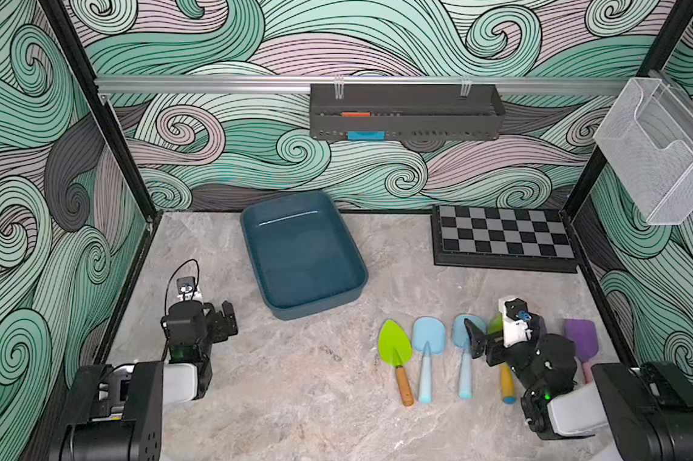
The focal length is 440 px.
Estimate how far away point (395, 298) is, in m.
1.053
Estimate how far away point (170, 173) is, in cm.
118.6
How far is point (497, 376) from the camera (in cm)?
92.0
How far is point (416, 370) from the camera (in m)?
0.934
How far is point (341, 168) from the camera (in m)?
1.173
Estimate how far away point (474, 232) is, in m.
1.140
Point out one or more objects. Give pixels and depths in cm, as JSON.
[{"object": "black folding chessboard", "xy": [495, 238], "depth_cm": 112.5}]
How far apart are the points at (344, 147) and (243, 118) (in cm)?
25.7
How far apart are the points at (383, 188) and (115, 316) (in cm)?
76.4
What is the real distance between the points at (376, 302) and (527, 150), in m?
0.552
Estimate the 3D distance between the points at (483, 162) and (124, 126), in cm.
90.4
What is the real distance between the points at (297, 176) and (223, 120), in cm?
23.5
